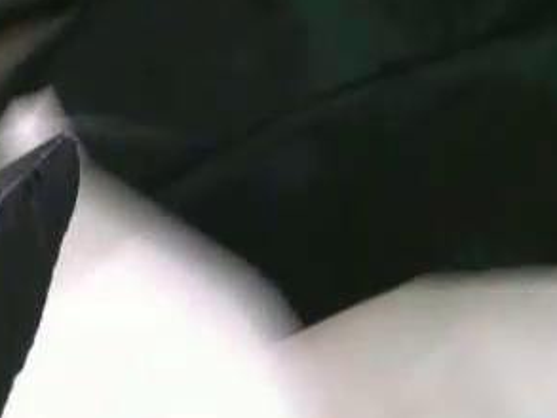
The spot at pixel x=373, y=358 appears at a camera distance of 0.48 m.
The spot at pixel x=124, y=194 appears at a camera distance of 0.40 m.
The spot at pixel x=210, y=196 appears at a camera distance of 0.40 m.
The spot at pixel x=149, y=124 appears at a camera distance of 0.38 m.
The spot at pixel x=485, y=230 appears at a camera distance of 0.37 m.
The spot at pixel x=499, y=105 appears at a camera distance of 0.33 m.
